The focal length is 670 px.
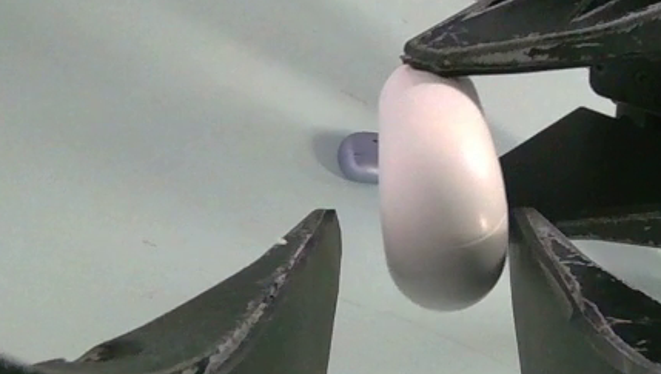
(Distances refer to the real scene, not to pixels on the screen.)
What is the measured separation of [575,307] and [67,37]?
56.8cm

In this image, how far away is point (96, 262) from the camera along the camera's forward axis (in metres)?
0.492

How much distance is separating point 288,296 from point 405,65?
66 millimetres

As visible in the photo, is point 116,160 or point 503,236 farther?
point 116,160

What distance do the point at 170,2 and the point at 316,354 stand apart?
1.844 feet

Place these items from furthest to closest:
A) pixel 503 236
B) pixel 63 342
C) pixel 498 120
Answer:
pixel 498 120 → pixel 63 342 → pixel 503 236

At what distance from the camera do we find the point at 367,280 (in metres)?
0.549

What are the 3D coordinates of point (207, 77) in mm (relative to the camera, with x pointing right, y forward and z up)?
(-107, 602, 97)

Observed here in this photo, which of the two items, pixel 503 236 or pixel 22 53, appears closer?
pixel 503 236

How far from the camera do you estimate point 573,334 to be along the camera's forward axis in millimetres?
80

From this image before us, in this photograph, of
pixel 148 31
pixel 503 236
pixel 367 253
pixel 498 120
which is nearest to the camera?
pixel 503 236

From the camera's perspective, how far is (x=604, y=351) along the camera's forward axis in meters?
0.069

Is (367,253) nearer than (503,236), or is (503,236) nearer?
(503,236)

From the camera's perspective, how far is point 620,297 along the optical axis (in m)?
0.088

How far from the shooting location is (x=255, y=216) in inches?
21.56

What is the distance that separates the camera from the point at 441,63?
0.140 meters

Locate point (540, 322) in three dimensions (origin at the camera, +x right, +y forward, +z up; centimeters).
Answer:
(3.3, 10.2, -2.1)

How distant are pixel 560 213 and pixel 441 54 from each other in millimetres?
53

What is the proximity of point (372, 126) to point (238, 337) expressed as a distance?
0.560 metres

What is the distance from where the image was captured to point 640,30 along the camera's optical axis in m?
0.132

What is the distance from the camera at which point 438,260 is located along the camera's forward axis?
0.120 m

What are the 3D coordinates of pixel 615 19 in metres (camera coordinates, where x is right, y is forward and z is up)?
(0.062, 0.134, 0.036)

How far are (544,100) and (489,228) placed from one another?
26.17 inches
